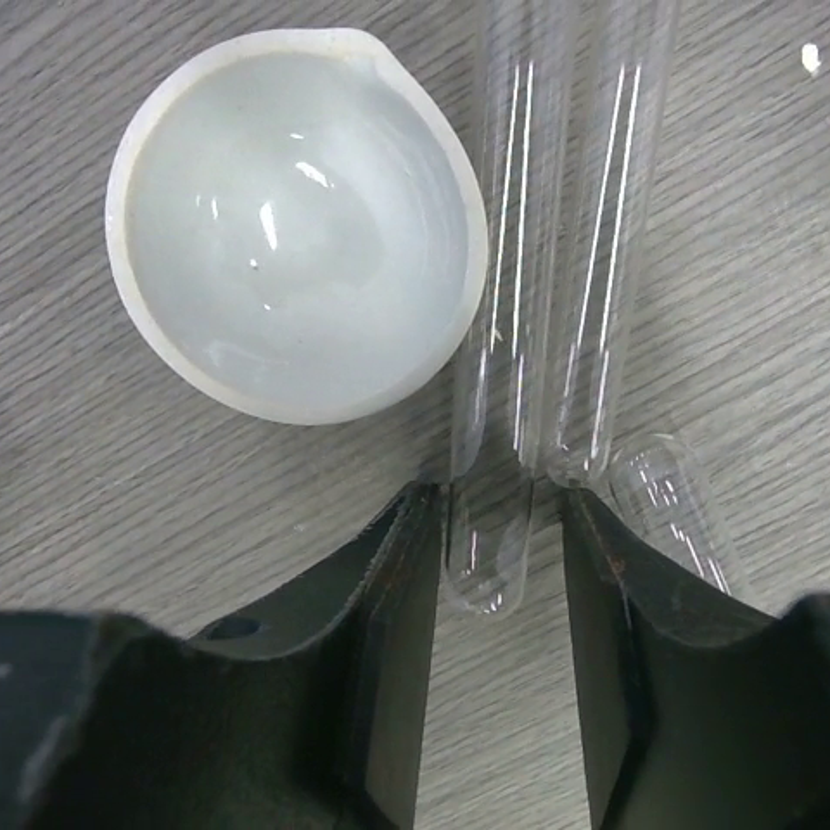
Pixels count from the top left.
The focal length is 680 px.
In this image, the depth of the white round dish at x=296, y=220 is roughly 0.126 meters.
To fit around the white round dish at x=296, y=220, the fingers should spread 0.065 meters.
